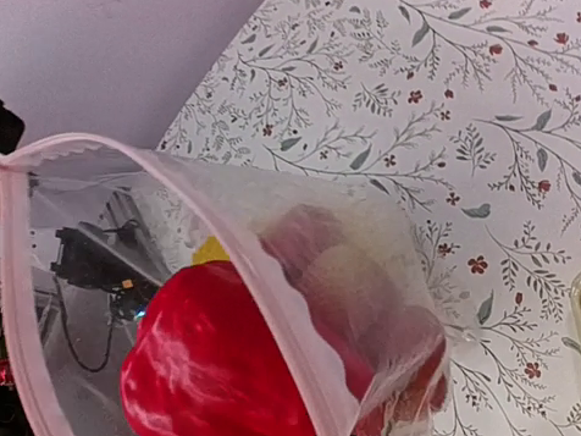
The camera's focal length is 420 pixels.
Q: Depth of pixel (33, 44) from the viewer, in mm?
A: 542 mm.
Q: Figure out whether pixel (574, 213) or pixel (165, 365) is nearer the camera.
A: Pixel (165, 365).
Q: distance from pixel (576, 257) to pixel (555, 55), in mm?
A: 208 mm.
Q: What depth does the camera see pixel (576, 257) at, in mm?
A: 285 mm.
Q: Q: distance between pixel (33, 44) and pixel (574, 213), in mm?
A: 748 mm.
